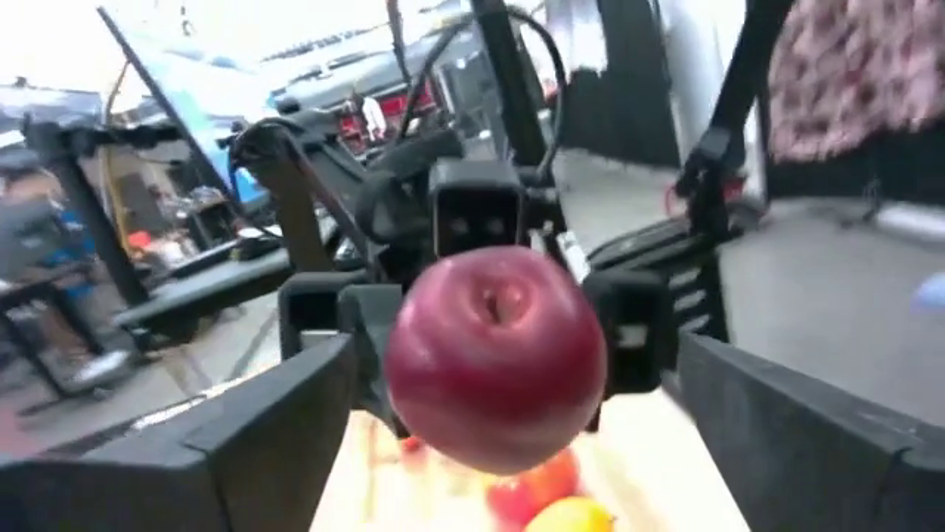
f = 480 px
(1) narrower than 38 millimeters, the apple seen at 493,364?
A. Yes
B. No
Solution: B
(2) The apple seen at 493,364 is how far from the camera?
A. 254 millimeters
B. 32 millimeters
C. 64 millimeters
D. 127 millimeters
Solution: D
